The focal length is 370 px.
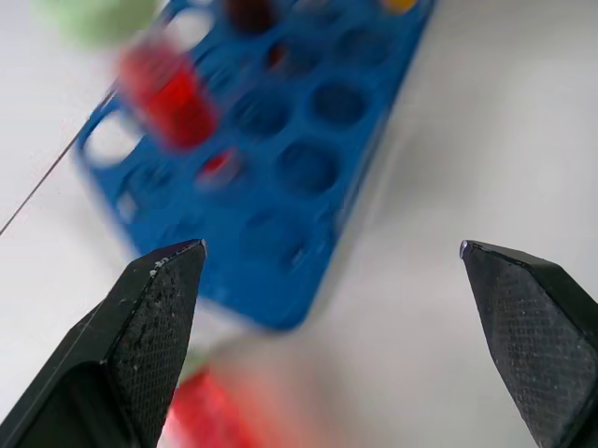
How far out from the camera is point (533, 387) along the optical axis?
0.233 ft

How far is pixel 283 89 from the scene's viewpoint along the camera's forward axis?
0.17m

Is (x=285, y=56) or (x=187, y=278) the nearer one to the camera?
(x=187, y=278)

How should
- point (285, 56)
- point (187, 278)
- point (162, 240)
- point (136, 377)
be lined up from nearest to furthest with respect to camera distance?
point (136, 377) < point (187, 278) < point (162, 240) < point (285, 56)

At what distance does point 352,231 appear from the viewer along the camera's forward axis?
0.19 m

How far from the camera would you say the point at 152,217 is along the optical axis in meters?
0.15

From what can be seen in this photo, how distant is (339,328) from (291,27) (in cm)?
14.7

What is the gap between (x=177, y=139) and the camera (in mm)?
154

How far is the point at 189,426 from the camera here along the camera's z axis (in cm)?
14.4

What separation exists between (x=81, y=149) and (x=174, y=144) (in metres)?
0.05

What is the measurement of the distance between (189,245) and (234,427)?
10.2 cm

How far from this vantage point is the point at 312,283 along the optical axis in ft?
0.58

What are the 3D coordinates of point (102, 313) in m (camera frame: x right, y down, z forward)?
(-0.034, 0.015, 0.062)

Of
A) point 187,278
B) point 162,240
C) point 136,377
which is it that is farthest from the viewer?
point 162,240

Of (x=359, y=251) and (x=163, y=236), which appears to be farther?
(x=359, y=251)

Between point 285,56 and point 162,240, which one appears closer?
point 162,240

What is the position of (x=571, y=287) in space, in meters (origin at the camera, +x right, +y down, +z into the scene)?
(0.050, 0.011, 0.066)

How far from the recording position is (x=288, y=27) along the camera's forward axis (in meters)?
0.18

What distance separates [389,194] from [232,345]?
110 mm

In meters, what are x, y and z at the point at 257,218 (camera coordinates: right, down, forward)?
(-0.017, -0.003, 0.150)

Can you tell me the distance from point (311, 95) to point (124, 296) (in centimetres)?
13.0

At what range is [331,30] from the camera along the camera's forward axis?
0.18 meters

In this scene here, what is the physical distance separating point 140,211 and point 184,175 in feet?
0.08
